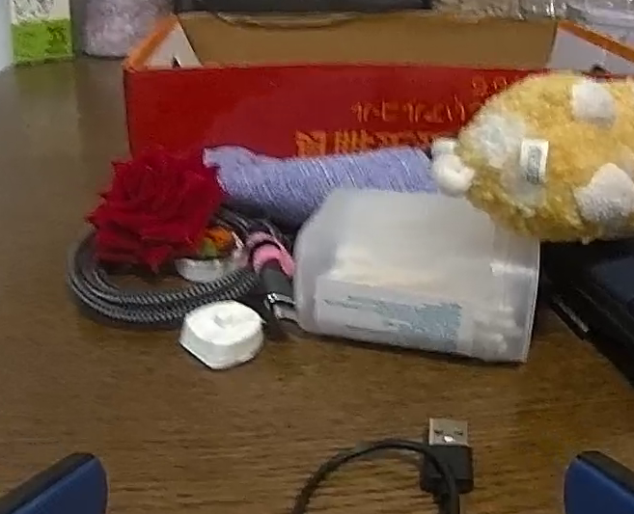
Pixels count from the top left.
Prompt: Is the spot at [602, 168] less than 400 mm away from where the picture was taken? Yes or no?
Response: yes

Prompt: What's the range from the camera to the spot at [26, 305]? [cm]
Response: 28.6 cm

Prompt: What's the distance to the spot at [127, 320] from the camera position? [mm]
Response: 269 mm

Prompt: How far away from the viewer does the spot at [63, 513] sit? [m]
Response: 0.119 m

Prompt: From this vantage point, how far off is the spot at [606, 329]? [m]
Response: 0.249 m

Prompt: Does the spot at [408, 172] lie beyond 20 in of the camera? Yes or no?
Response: no

